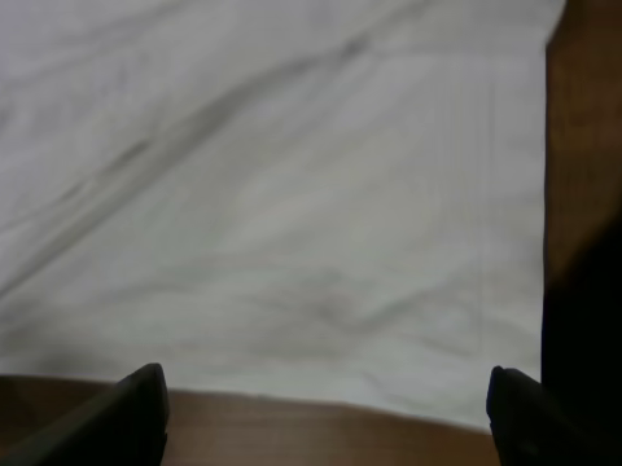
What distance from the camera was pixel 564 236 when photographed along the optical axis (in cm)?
17.2

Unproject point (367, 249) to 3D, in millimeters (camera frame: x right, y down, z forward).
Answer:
(28, 8, 204)

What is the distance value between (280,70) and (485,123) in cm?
9.6

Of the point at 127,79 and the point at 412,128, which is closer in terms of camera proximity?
the point at 412,128

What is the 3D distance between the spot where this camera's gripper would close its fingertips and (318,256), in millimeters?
121

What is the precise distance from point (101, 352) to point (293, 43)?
0.750 ft

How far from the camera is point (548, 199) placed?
17.1cm

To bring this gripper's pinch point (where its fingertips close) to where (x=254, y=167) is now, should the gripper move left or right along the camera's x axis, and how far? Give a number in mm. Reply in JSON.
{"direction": "left", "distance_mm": 34}

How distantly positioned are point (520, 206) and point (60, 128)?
25.0cm

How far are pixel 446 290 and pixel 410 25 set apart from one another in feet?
0.39

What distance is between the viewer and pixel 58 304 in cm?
28.6

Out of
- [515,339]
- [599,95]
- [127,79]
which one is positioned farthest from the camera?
[127,79]

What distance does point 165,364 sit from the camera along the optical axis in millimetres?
267

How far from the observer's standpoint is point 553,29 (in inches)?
6.15

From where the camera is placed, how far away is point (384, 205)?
0.20m

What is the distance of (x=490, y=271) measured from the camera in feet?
0.61

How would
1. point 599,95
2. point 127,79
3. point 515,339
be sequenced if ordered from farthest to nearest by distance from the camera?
point 127,79
point 515,339
point 599,95

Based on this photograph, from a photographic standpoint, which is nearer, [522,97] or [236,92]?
[522,97]

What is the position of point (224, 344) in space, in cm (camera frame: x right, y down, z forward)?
(-5.0, 6.5, 24.8)

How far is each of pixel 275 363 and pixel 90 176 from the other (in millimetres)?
152

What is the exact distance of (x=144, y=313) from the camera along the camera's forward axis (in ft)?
0.86

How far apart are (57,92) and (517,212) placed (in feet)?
0.82

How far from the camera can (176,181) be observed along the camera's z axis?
0.758 feet

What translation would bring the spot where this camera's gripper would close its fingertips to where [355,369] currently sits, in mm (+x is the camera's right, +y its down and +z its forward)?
(18, 38, 128)

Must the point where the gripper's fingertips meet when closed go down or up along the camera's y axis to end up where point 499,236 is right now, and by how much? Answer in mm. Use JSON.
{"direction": "up", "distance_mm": 33}

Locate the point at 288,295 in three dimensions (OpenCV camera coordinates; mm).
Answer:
(-12, 33, 225)

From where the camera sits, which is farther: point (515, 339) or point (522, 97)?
point (515, 339)
